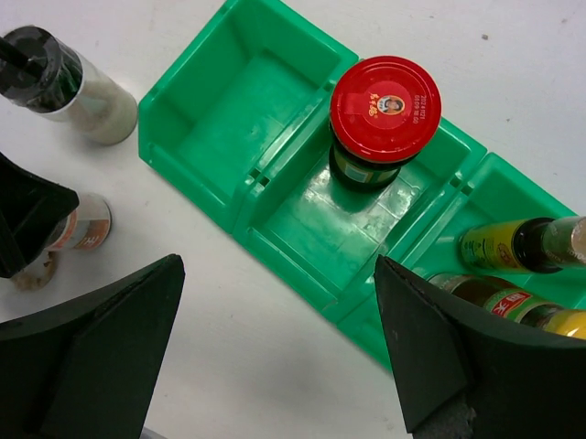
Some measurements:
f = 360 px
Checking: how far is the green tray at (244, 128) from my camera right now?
Seen from the camera, the green tray at (244, 128) lies at a depth of 36.3 cm.
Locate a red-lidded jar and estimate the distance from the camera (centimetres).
(384, 109), 21.3 cm
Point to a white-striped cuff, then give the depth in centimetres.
The camera can't see the white-striped cuff from here.
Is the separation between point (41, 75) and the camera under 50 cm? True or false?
true
